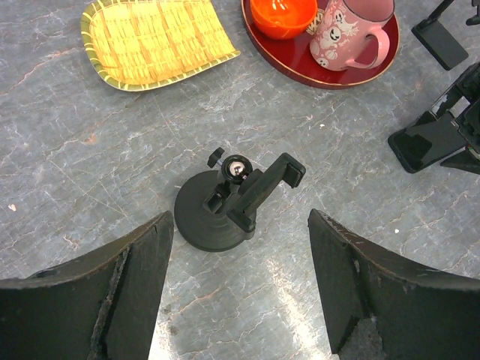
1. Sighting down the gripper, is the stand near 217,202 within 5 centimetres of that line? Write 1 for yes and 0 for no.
0
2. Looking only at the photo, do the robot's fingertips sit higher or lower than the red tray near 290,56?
The robot's fingertips are lower in the photo.
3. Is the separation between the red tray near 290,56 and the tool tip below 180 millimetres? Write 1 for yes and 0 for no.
0
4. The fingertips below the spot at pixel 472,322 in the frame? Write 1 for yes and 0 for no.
0.
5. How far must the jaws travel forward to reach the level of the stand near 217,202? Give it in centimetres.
The gripper's remaining advance to be level with the stand near 217,202 is 7.3 centimetres.
